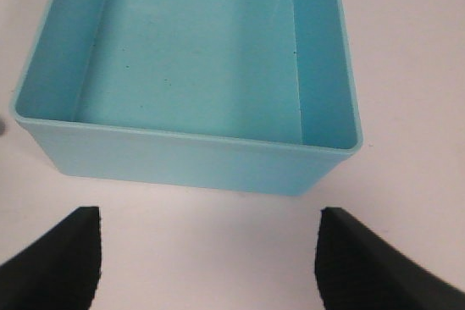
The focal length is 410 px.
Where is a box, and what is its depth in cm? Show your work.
Pixel: (185, 158)
Edges: (27, 69), (350, 69)
Size in the image = 350 - 27 = 323 px
Actual size ≈ 23.5 cm
Distance from the camera = focal length * actual size / size in the image = 410 * 23.5 / 323 = 29.8 cm
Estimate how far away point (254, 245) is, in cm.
34.6
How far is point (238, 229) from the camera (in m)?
0.350
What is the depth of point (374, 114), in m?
0.429
